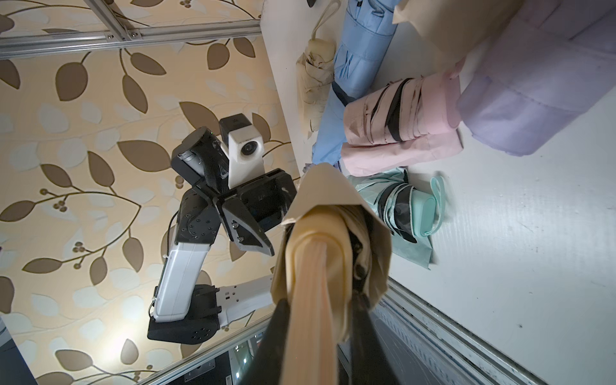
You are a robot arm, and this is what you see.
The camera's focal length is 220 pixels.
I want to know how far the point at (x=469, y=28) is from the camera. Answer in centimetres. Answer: 16.2 cm.
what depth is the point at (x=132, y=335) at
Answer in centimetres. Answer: 74.7 cm.
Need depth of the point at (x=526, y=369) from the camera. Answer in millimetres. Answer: 228 mm.
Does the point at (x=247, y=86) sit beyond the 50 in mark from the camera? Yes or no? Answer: No.
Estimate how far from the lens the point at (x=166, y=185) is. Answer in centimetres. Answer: 74.6 cm.
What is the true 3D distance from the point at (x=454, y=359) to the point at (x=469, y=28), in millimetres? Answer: 395 mm.
